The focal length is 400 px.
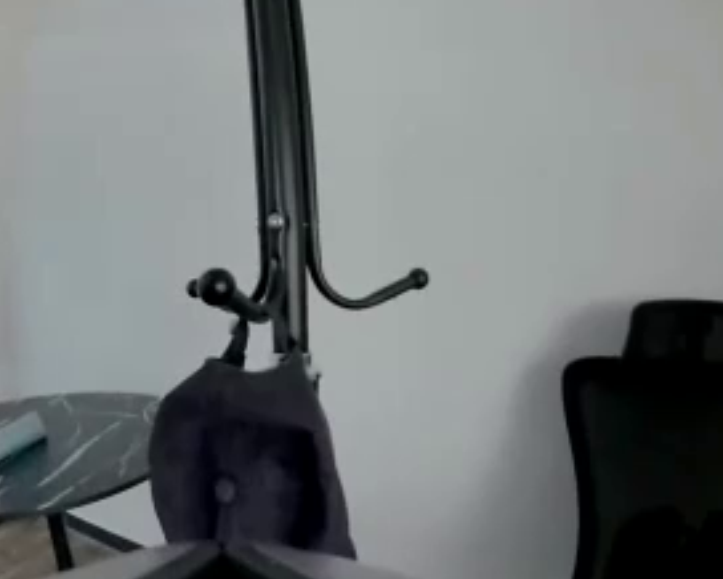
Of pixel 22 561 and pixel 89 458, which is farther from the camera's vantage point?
pixel 22 561

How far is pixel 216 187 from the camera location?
1032 mm

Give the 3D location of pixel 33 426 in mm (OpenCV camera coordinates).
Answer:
(-739, 313, 678)

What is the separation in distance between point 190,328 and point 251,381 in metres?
0.921

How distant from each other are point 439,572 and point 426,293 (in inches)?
27.70

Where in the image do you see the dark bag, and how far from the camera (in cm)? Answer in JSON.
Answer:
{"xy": [256, 450], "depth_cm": 23.6}

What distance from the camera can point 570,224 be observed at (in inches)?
34.03

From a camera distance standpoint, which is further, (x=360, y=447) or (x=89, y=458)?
(x=360, y=447)

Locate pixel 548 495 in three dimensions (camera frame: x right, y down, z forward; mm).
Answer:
(455, 447, 878)

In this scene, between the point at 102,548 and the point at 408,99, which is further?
the point at 102,548

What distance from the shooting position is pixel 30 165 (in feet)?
3.873

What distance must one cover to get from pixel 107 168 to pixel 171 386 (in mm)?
750

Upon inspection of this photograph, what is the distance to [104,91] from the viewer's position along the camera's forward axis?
1.111m

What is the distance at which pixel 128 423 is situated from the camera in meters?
0.837

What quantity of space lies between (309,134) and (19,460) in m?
0.824

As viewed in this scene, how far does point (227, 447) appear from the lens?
23.6 centimetres

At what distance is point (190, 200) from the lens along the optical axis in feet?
3.445

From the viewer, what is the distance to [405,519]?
3.093ft
